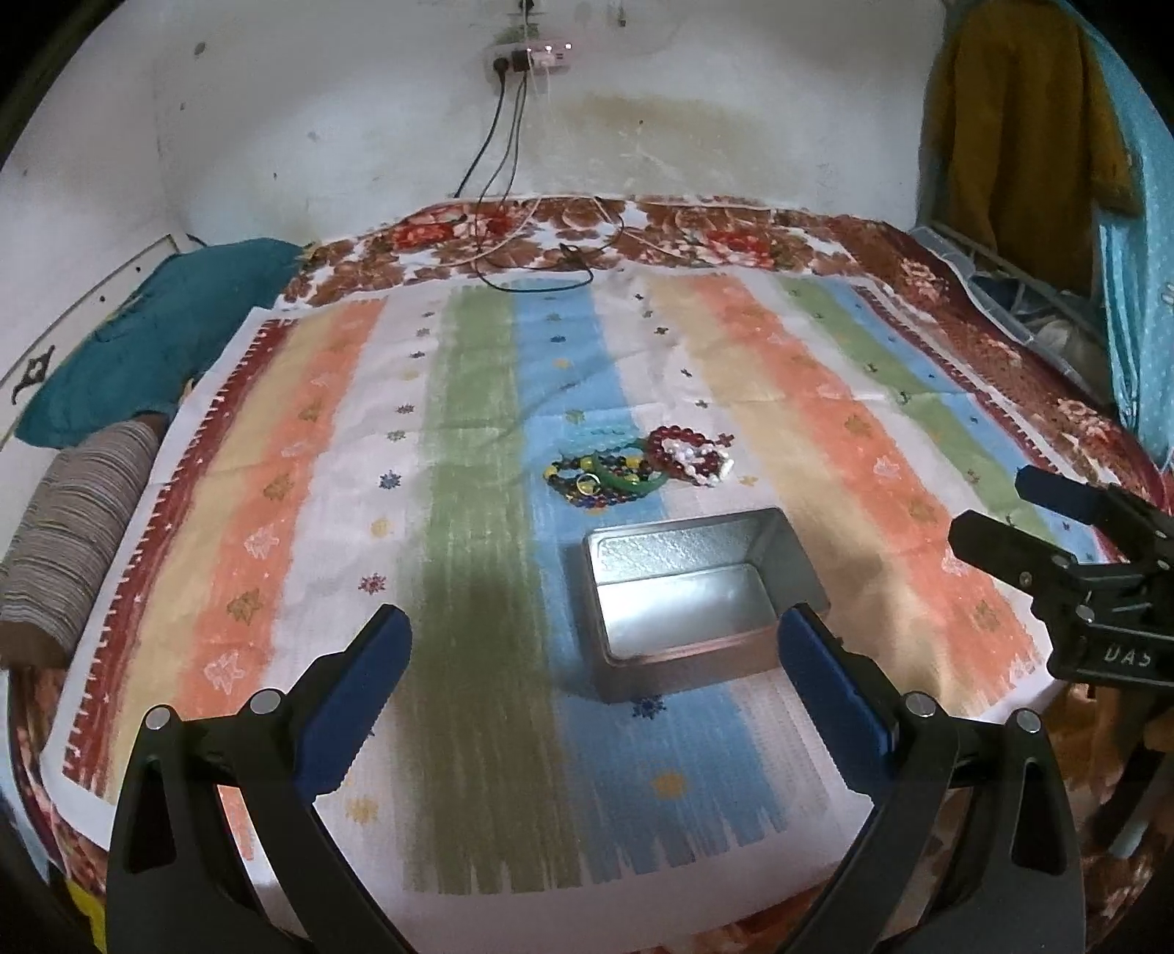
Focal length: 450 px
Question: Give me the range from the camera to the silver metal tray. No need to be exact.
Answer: It's roughly 313 mm from the lens.

